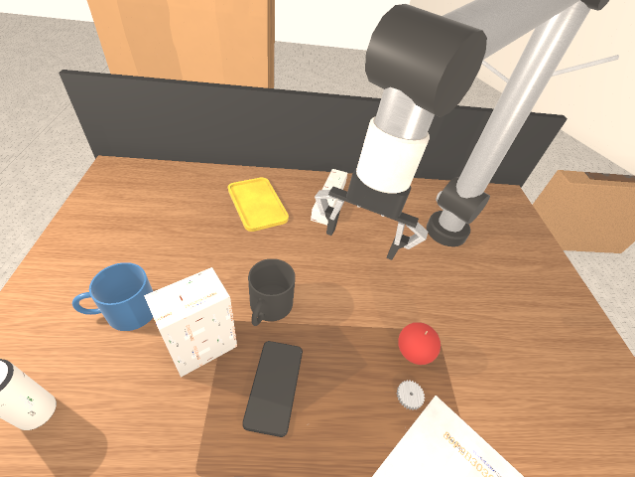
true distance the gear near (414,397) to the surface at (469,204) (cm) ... 43
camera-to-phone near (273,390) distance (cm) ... 58
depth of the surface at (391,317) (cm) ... 71
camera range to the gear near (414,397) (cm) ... 60
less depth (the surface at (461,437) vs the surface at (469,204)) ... surface at (461,437)
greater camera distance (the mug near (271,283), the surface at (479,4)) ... mug near (271,283)
